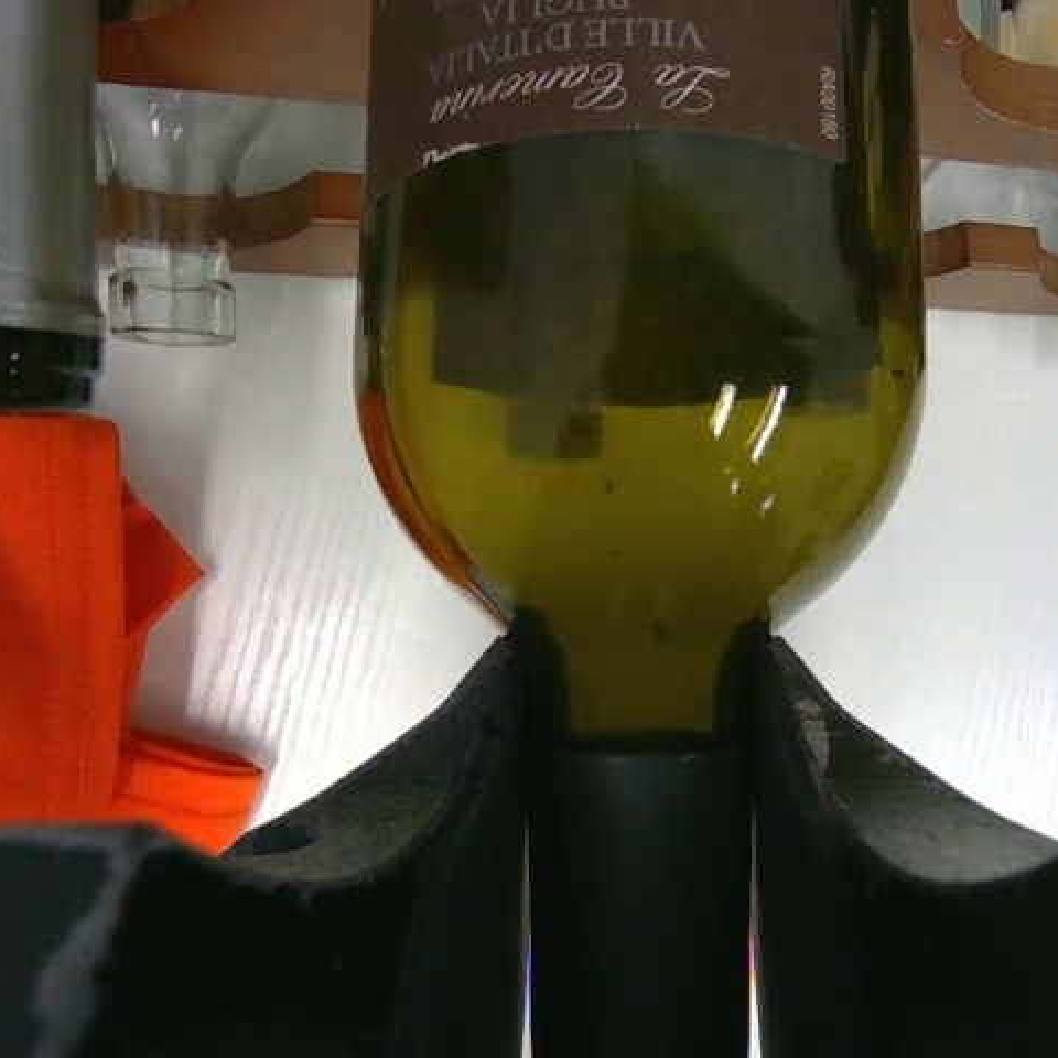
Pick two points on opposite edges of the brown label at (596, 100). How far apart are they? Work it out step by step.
Physical size ≈ 5.4 cm
Edge pixels: (371, 100), (840, 100)
Size in pixels = 840 − 371 = 469 px
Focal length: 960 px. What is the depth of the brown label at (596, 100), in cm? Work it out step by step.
Distance = focal length × physical size ÷ size in pixels = 960 × 5.4 ÷ 469 = 11.1 cm
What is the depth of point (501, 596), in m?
0.115
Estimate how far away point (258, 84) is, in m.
0.173
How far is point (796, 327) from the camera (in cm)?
10.5
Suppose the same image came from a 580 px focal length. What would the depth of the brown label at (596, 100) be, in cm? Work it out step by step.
Distance = focal length × physical size ÷ size in pixels = 580 × 5.4 ÷ 469 = 6.7 cm
